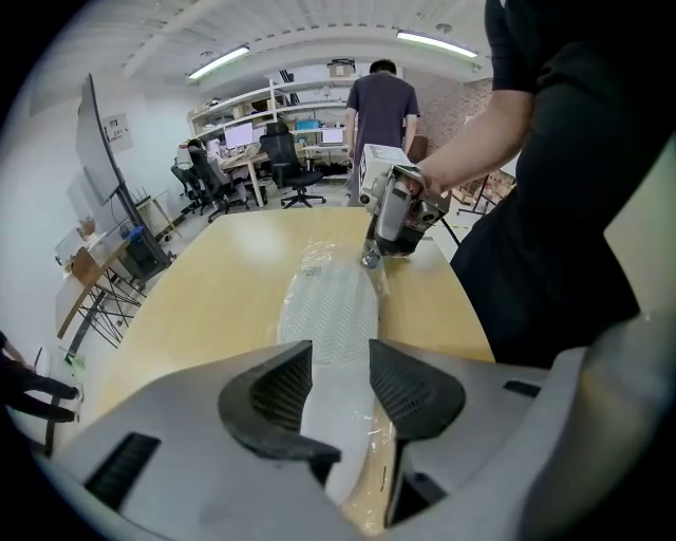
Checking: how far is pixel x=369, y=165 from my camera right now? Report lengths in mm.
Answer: 211mm.
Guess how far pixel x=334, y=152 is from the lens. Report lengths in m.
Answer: 2.60m.
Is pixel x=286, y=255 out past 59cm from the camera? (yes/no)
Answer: No.
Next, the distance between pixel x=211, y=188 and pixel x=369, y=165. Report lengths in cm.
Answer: 260cm.
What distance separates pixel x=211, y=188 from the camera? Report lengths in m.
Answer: 1.78m.
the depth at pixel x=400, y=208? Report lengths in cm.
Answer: 18cm.
